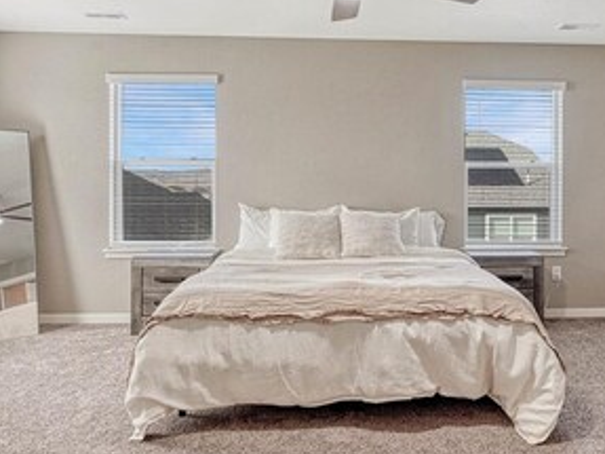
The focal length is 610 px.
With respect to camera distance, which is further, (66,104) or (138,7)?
(66,104)

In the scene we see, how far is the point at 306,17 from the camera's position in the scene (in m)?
4.70

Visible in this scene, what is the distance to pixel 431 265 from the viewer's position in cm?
400

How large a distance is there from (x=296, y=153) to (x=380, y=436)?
9.73ft

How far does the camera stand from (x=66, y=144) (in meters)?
5.51

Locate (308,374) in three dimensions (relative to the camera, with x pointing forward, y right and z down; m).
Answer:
(3.15, 0.05, 0.73)

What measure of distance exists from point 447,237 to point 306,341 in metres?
2.67

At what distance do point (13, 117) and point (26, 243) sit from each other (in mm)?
1109

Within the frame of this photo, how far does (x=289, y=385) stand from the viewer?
124 inches

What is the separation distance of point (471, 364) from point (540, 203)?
287 cm

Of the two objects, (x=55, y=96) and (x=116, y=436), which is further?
(x=55, y=96)

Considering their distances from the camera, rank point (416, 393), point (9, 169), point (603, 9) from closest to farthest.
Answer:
point (416, 393) → point (603, 9) → point (9, 169)

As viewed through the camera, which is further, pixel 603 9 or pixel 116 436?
pixel 603 9

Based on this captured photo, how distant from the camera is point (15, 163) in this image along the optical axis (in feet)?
17.5

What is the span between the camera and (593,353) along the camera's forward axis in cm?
425

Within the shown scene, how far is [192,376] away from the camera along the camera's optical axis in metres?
3.15

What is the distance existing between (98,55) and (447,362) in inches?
160

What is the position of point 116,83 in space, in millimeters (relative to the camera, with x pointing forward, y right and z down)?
(5466, -1588, -1263)

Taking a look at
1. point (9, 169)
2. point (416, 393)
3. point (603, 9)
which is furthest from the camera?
point (9, 169)

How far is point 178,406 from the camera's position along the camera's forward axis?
3.14 metres

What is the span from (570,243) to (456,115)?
157cm

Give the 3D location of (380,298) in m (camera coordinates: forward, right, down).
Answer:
(3.15, 0.41, 0.36)

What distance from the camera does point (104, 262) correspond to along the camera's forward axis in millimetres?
5582
